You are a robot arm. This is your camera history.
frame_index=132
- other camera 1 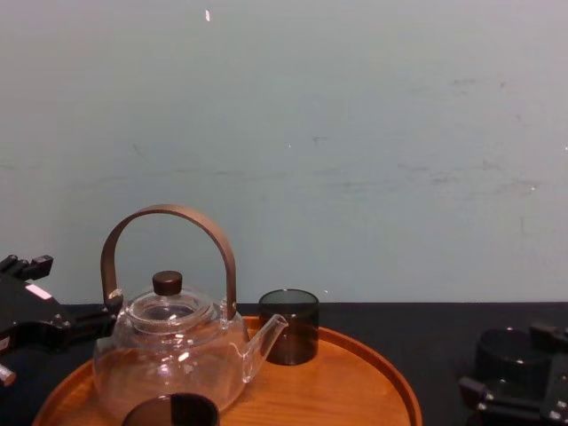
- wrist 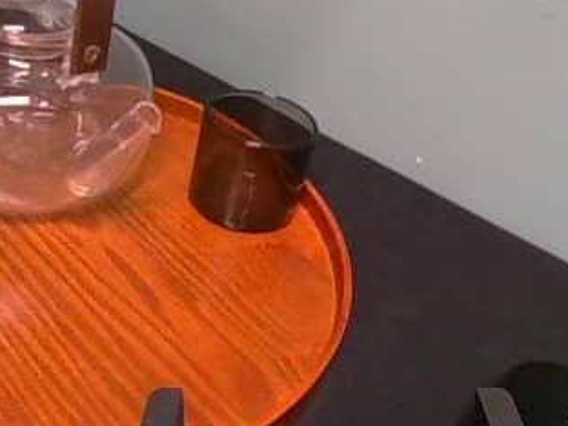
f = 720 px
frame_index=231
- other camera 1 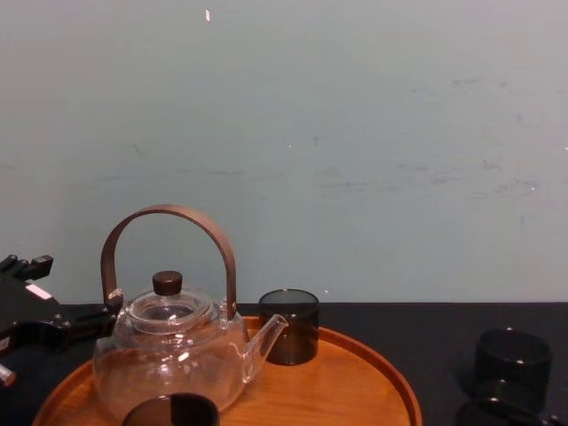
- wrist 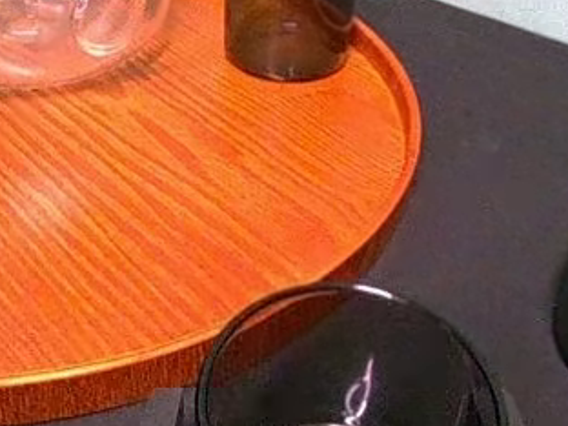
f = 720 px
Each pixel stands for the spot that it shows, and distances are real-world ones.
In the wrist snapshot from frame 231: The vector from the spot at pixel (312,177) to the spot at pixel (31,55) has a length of 13.4 centimeters.
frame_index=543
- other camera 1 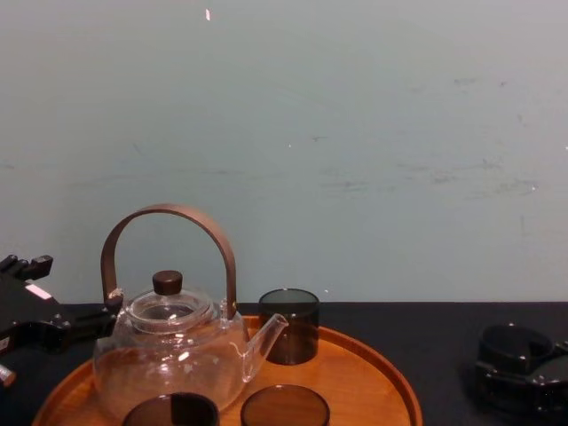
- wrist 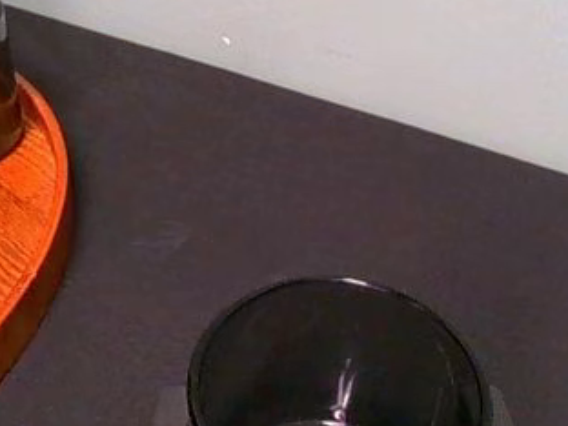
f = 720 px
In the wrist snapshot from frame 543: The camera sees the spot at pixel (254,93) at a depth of 38.4 centimeters.
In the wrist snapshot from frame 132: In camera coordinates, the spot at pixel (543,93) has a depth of 46.2 centimeters.
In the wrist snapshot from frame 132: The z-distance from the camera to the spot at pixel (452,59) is 48.8 centimeters.
